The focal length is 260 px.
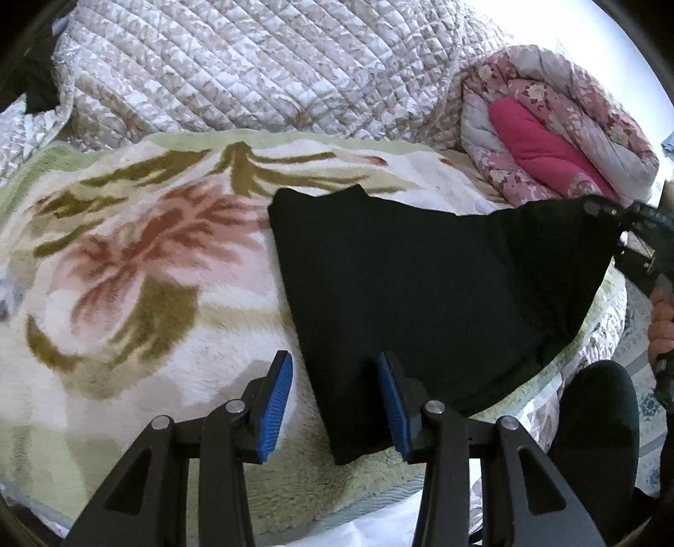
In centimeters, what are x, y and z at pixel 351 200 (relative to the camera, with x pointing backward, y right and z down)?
(-23.6, 1.7, -8.4)

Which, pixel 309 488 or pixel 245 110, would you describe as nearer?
pixel 309 488

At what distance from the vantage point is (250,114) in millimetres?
349

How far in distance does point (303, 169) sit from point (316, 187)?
0.046m

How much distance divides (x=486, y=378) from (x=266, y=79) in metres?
0.497

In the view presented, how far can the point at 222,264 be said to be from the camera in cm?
17.1

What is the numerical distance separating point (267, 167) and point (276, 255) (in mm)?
174

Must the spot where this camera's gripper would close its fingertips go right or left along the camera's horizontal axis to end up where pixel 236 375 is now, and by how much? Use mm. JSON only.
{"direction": "left", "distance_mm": 52}

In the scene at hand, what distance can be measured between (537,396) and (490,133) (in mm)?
534

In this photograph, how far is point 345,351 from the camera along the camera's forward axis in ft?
0.446

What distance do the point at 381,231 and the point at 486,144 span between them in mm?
466

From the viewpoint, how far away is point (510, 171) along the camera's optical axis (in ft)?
1.287

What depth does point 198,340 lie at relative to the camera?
0.133 m

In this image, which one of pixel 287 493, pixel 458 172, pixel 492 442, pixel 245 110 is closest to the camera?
pixel 492 442

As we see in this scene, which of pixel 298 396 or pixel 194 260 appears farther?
pixel 194 260

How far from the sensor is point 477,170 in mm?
465

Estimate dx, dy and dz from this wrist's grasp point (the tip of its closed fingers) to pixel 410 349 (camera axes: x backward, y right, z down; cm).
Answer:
(-1.5, 4.6, 0.1)

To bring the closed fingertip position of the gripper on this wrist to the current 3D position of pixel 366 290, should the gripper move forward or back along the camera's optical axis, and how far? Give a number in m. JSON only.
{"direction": "forward", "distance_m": 0.034}

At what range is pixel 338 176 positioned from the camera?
0.965 ft

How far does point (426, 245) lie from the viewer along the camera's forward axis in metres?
0.209

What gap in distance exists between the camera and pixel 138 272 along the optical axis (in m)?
0.155

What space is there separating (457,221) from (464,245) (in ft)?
0.146

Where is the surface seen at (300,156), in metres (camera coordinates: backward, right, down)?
(-0.312, -0.043, -0.177)

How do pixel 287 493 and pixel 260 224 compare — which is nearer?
pixel 287 493

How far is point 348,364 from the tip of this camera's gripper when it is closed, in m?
0.010

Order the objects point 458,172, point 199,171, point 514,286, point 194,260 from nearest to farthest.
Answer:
point 194,260 < point 514,286 < point 199,171 < point 458,172

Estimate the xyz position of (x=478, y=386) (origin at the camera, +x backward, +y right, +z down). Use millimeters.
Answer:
(-136, 92, 62)
